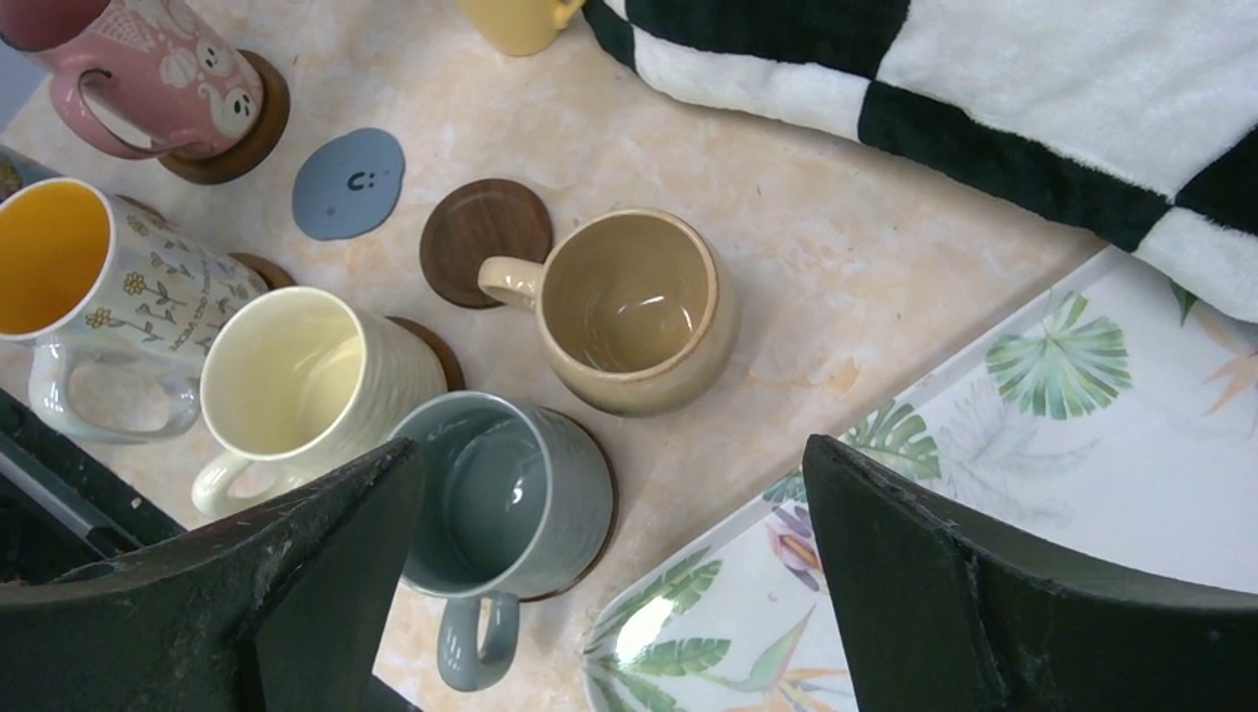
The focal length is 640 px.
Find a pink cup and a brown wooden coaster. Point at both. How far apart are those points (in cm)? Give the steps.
Pink cup: at (132, 52), depth ≈ 37.2 cm
Brown wooden coaster: at (487, 223), depth ≈ 41.6 cm
Offset in the image plane ≈ 22.0 cm
Depth offset = 41.6 − 37.2 = 4.4 cm
Distance = √(offset in the image plane² + depth offset²) = √(22.0² + 4.4²) = 22.4 cm
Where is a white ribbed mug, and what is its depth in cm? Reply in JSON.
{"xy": [321, 371], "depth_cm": 39.3}
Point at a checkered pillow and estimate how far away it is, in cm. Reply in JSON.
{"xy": [1076, 103], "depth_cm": 27.5}
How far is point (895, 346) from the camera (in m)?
0.359
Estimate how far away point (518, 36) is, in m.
0.431
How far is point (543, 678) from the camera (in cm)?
34.7
